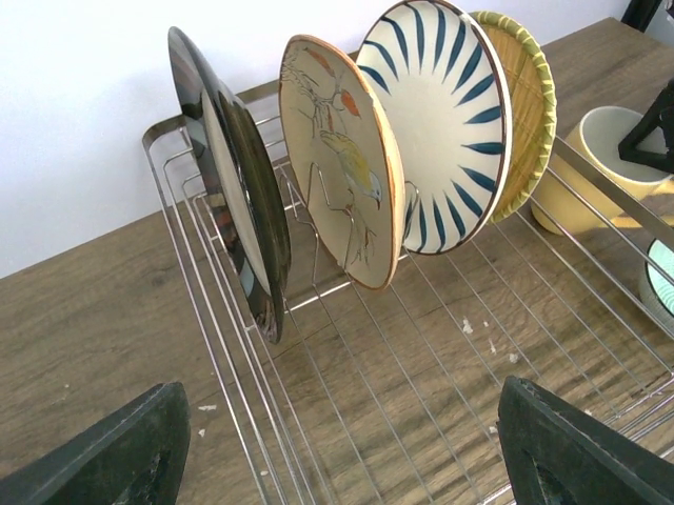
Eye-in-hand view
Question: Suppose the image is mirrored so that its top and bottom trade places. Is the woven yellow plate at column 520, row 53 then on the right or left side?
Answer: Right.

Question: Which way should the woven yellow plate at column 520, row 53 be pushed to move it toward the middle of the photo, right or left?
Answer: Left.

